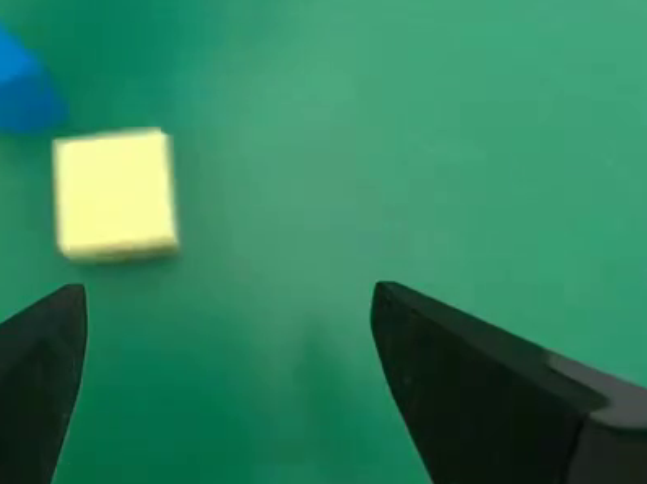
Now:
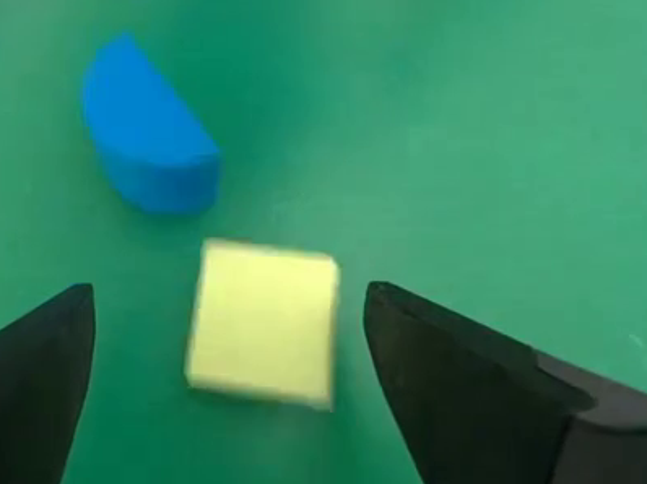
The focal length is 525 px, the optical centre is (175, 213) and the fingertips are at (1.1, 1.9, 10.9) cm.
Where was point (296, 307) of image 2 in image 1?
[137, 173]
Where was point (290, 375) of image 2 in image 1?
[140, 226]
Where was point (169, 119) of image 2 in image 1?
out of view
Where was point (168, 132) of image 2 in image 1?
out of view
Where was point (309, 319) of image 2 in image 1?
[150, 179]
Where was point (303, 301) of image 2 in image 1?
[142, 167]
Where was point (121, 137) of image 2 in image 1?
out of view
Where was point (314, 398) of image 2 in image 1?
[161, 238]
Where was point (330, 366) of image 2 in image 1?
[173, 211]
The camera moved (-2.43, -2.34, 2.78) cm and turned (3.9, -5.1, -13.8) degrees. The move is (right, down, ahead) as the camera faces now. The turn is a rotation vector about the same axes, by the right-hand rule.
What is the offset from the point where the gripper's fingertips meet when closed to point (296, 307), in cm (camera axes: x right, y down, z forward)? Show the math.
In image 1: (137, 173)
Lens distortion: small
Corrected for the turn = (137, 173) rotated by (-3.9, 5.1, 13.8) degrees = (190, 206)
Shift in x = 190 - 296 = -106 px
Pixels from centre = 190 - 175 = 15 px
Depth = (focal length * move right - pixels from centre * move ahead) / shift = (525 * (-2.43) - 15 * 2.78) / (-106) = (-1275.75 - 41.7) / (-106) = -1317.45 / (-106) = 12.4 cm
Right of the camera = (x - centre x) * depth / focal length = (296 - 175) * 12.4 / 525 = 2.9 cm
Down from the camera = (y - centre y) * depth / focal length = (307 - 213) * 12.4 / 525 = 2.2 cm
From the fingertips = (right, down, depth) - fingertips = (2.9, 2.2, 12.4) - (1.1, 1.9, 10.9) = (1.8, 0.3, 1.5) cm
Between the fingers? maybe
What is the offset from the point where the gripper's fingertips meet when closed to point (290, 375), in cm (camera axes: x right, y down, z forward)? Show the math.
In image 1: (140, 226)
Lens distortion: small
Corrected for the turn = (140, 226) rotated by (-3.9, 5.1, 13.8) degrees = (180, 258)
Shift in y = 258 - 375 = -117 px
Pixels from centre = 258 - 213 = 45 px
Depth = (focal length * move down - pixels from centre * move ahead) / shift = (525 * (-2.34) - 45 * 2.78) / (-117) = (-1228.5 - 125.1) / (-117) = -1353.6 / (-117) = 11.6 cm
Right of the camera = (x - centre x) * depth / focal length = (290 - 175) * 11.6 / 525 = 2.5 cm
Down from the camera = (y - centre y) * depth / focal length = (375 - 213) * 11.6 / 525 = 3.6 cm
From the fingertips = (right, down, depth) - fingertips = (2.5, 3.6, 11.6) - (1.1, 1.9, 10.9) = (1.4, 1.7, 0.7) cm
Between the fingers? no
